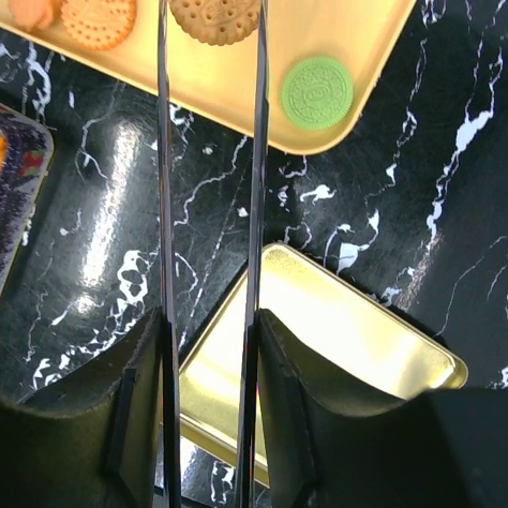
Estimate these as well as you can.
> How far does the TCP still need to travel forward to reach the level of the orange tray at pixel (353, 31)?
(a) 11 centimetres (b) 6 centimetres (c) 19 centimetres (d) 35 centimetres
(c) 19 centimetres
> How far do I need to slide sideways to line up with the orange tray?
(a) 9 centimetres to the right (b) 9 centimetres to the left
(a) 9 centimetres to the right
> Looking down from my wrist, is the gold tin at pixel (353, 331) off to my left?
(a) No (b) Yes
(a) No
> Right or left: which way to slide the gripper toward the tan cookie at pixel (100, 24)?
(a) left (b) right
(a) left
